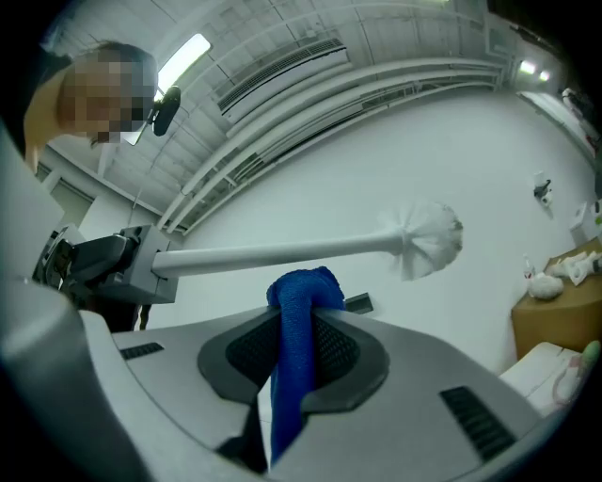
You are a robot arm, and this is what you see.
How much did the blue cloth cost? I can't tell the cloth's price from a photo.
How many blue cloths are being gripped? There is one blue cloth in the gripper.
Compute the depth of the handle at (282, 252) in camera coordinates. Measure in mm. 110
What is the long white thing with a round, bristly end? A toilet brush
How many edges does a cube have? A cube has twelve edges.
